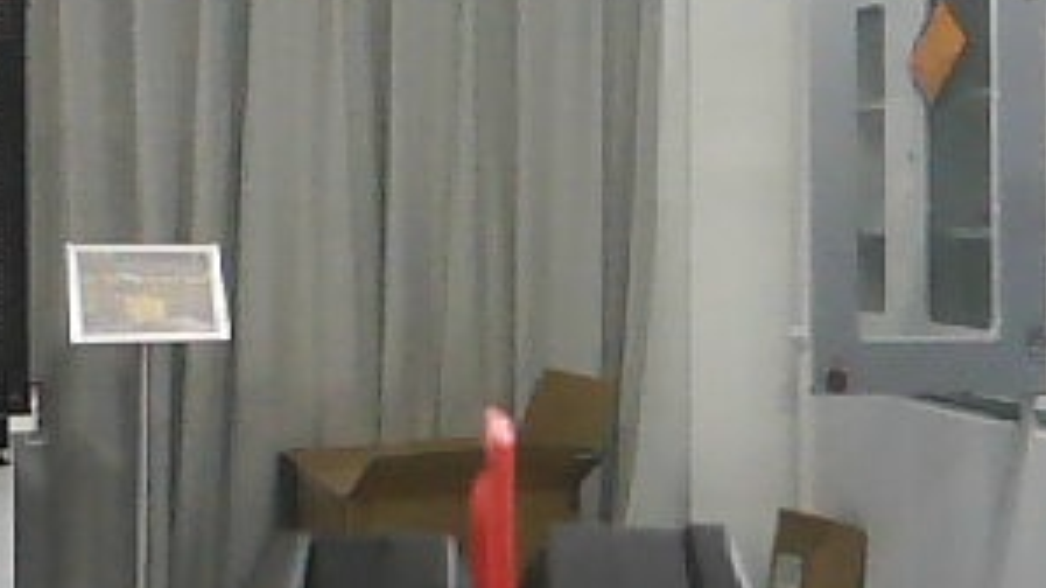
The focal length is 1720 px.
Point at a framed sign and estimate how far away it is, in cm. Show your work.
Location: (134, 292)
Opposite edges: (71, 292), (222, 292)
Apparent size = 222 - 71 = 151 px
Actual size ~ 27.7 cm
Depth = focal length * actual size / apparent size = 1720 * 27.7 / 151 = 315.5 cm
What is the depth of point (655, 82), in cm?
392.6
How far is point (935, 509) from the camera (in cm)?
325.0
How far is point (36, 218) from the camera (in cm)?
360.0
